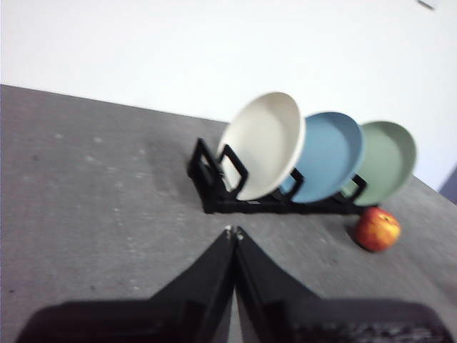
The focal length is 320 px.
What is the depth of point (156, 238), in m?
0.438
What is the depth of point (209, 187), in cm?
52.3
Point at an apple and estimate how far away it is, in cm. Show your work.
Position in the image: (378, 229)
Opposite edges: (368, 249), (387, 212)
Size in the image = sqrt((387 - 368)**2 + (249 - 212)**2) = 42 px
True size ~ 7.4 cm
Depth = focal length * true size / size in the image = 320 * 7.4 / 42 = 56.4 cm
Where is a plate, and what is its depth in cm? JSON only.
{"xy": [265, 133], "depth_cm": 58.9}
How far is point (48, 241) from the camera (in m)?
0.374
